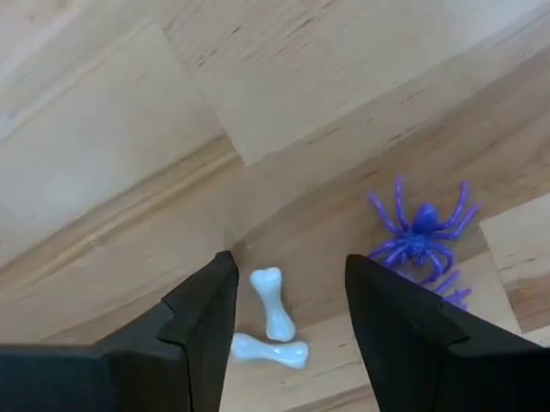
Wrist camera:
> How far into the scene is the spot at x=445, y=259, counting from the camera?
107 mm
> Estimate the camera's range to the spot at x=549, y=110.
91 mm
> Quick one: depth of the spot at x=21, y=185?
105 mm
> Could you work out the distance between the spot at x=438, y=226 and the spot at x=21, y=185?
119 mm
